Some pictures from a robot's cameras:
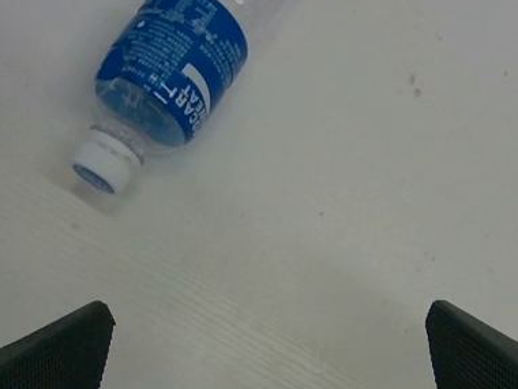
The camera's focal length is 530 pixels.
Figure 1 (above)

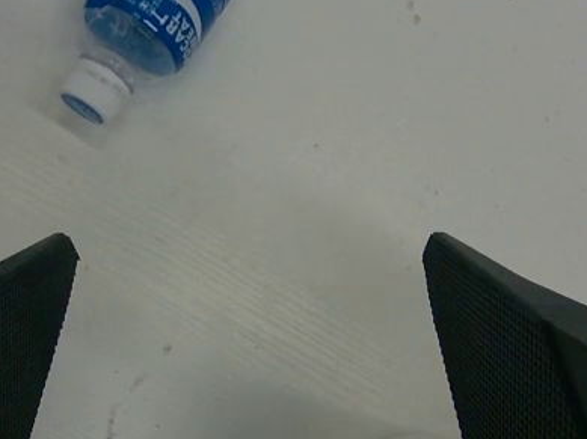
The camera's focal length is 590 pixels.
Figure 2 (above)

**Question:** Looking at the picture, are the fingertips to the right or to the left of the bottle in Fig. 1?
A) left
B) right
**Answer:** B

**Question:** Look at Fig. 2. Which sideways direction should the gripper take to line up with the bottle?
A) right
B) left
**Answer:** B

